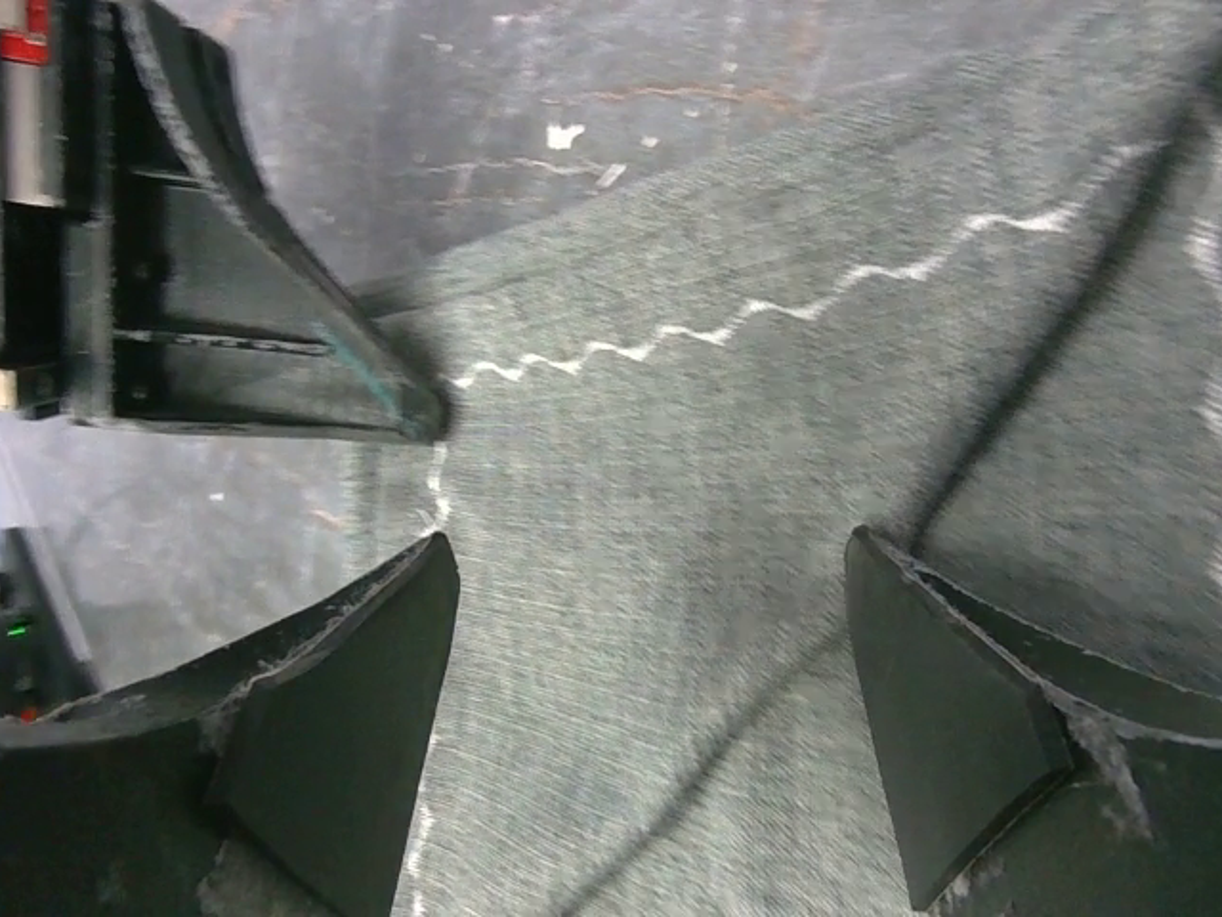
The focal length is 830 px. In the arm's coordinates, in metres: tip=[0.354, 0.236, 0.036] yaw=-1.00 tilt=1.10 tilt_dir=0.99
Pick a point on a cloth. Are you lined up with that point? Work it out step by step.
Cloth: pixel (1104, 228)
Spot straight below the gripper: (742, 548)
Gap right in the picture ≈ 0.071 m
Gap up in the picture ≈ 0.053 m
Picture right, in the arm's axes = (cos(yaw), sin(yaw)) = (cos(-1.00), sin(-1.00)) = (0.540, -0.841)
Picture up, in the arm's axes = (-sin(yaw), cos(yaw)) = (0.841, 0.540)
Move = gap right × picture right + gap up × picture up = 0.071 × (0.540, -0.841) + 0.053 × (0.841, 0.540) = (0.083, -0.031) m
Target = tip + move = (0.354, 0.236) + (0.083, -0.031) = (0.437, 0.205) m
Length of the move = √(0.083² + (-0.031)²) = 0.089 m
Lined up (within 0.02 m)? 0.089 ≥ 0.02, so no
